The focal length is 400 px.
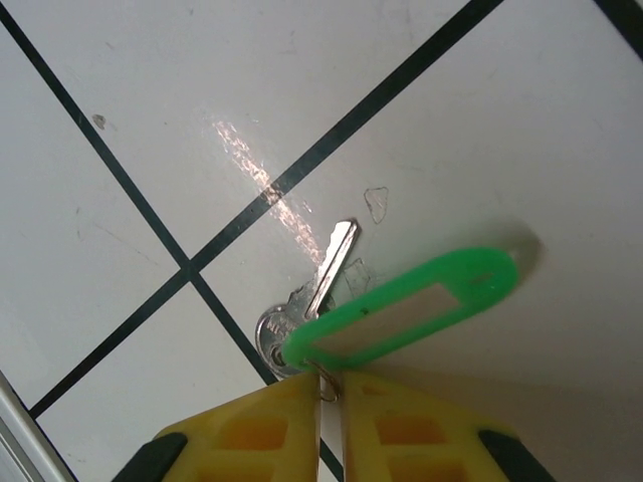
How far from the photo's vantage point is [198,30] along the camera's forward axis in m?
0.087

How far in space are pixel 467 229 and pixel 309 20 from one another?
2.04 inches

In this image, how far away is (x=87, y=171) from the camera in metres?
0.108

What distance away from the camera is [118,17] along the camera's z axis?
3.69 inches

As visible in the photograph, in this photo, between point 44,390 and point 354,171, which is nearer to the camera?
point 354,171

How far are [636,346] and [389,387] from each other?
45mm

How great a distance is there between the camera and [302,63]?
0.265 ft

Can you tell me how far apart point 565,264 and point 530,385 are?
0.026 meters

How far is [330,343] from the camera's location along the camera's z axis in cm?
9.1

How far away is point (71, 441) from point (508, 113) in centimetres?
16.7

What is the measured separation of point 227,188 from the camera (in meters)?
0.093

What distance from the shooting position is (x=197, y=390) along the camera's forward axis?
111 mm

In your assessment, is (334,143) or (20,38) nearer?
(334,143)

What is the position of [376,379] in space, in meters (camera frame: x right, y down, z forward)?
(0.012, 0.028, 0.083)

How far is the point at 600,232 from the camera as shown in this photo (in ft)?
0.227

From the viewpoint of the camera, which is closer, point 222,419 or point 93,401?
point 222,419

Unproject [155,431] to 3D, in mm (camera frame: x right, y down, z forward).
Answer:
(-51, 58, 122)
